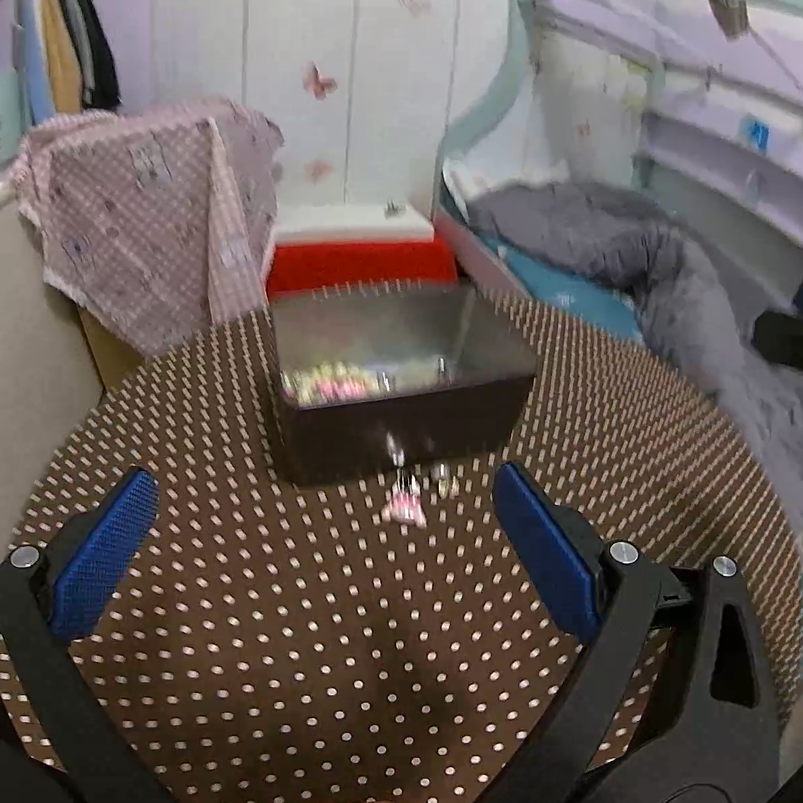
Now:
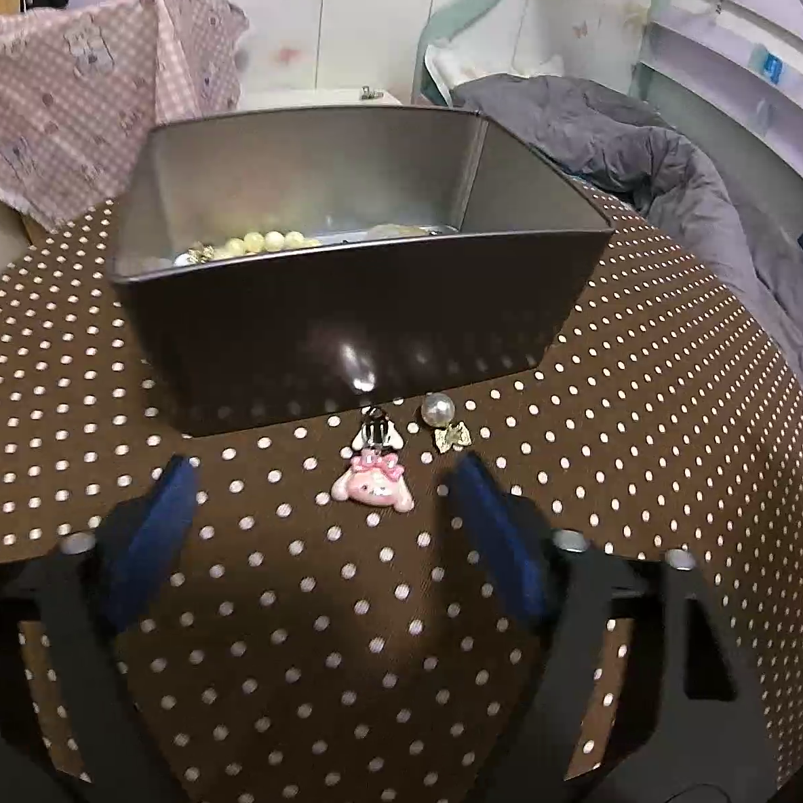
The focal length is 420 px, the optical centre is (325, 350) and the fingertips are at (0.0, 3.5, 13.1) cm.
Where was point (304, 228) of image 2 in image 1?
[359, 362]
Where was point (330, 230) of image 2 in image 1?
[375, 362]
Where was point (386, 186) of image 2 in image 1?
[410, 334]
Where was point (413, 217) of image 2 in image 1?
[428, 350]
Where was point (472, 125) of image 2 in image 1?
[467, 295]
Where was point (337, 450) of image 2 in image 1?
[383, 493]
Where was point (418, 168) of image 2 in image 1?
[431, 322]
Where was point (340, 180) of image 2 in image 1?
[381, 334]
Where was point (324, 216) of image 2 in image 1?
[371, 354]
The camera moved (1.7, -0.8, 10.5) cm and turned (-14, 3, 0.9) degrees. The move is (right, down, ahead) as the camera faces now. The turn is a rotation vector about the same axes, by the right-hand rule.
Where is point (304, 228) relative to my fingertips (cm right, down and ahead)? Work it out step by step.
Match in image 1: (359, 362)
Lens distortion: small
With the camera's turn undone = (359, 362) rotated by (14, -3, -0.9) degrees = (337, 258)
Disparity in x = 337 − 304 = 33 px
Pixels from centre = 337 − 325 = 12 px
Depth = (focal length × move right − pixels from centre × move ahead) / disparity = (420 × 1.7 − 12 × 10.5) / 33 = (714 − 126) / 33 = 588 / 33 = 17.8 cm
Right of the camera = (x − centre x) × depth / focal length = (304 − 325) × 17.8 / 420 = -0.9 cm
Down from the camera = (y − centre y) × depth / focal length = (228 − 350) × 17.8 / 420 = -5.2 cm
Offset = (right, down, depth) − fingertips = (-0.9, -5.2, 17.8) − (0.0, 3.5, 13.1) = (-0.9, -8.7, 4.7) cm
Would the fingertips close on that exact spot? no
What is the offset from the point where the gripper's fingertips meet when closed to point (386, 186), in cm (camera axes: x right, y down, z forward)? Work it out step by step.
Match in image 1: (410, 334)
Lens distortion: too large to triangulate
Estimated depth ≈ 17.6 cm
Right of the camera ≈ 2.7 cm
Down from the camera ≈ -7.3 cm
Offset = (right, down, depth) − fingertips = (2.7, -7.3, 17.6) − (0.0, 3.5, 13.1) = (2.7, -10.8, 4.5) cm
Would the fingertips close on that exact spot? no
